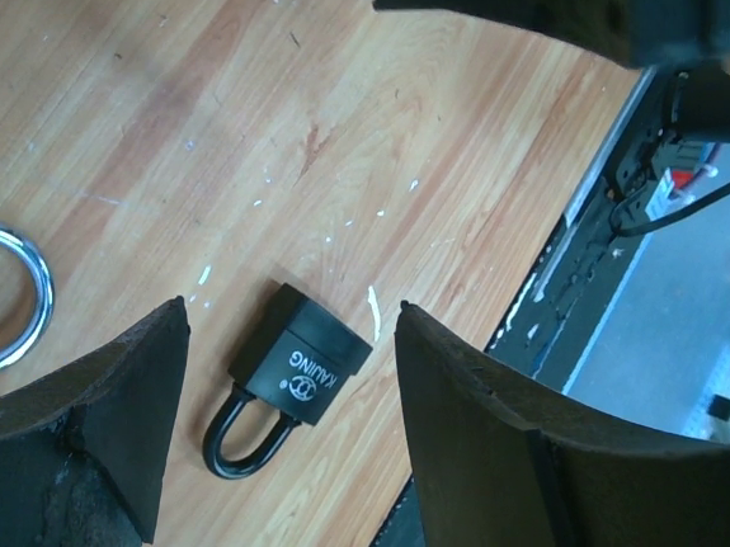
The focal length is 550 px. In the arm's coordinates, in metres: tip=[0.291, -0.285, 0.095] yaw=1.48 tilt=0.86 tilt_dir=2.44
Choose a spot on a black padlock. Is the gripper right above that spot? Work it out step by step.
Black padlock: at (304, 350)
Going straight down, the gripper lands at: (171, 249)
Gap right in the image ≈ 0.049 m
Gap up in the image ≈ -0.047 m
Image right, in the arm's axes = (cos(yaw), sin(yaw)) = (cos(1.48), sin(1.48)) = (0.091, 0.996)
Image up, in the arm's axes = (-sin(yaw), cos(yaw)) = (-0.996, 0.091)
Move = gap right × image right + gap up × image up = 0.049 × (0.091, 0.996) + (-0.047) × (-0.996, 0.091) = (0.051, 0.045) m
New position = tip + move = (0.291, -0.285) + (0.051, 0.045) = (0.342, -0.240) m
Length of the move = √(0.051² + 0.045²) = 0.068 m
Lined up (within 0.02 m)? 0.068 ≥ 0.02, so no
